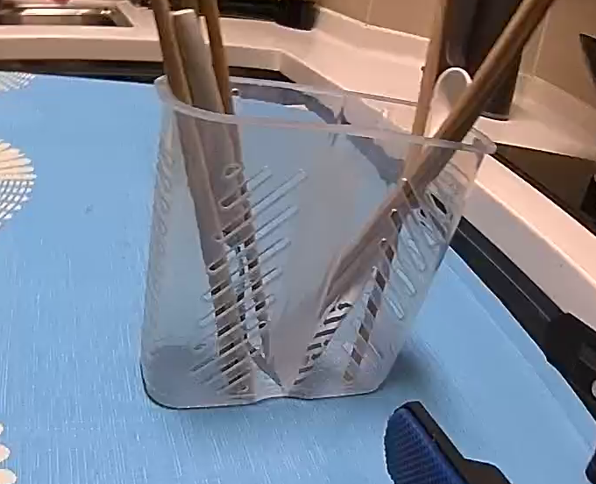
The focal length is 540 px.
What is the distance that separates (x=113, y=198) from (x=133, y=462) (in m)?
0.245

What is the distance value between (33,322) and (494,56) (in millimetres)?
273

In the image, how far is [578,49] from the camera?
0.966m

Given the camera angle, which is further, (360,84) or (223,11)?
(223,11)

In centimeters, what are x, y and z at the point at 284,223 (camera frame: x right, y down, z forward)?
(-0.5, -0.8, 22.0)

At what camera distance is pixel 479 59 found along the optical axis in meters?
0.743

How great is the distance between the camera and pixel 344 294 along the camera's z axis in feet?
0.838

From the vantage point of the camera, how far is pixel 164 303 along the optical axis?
0.750ft

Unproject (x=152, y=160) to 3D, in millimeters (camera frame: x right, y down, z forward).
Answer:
(-132, -76, 482)

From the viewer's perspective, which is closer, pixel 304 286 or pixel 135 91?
pixel 304 286

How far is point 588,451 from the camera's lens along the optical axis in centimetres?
29.4

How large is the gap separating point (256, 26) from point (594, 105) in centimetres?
72.0

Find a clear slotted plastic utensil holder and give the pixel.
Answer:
(305, 289)

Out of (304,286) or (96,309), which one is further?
(96,309)

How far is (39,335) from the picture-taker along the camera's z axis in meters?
0.269

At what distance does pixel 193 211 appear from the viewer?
0.679 ft

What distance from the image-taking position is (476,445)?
0.921 feet

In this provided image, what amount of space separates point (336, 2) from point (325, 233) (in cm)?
102.4
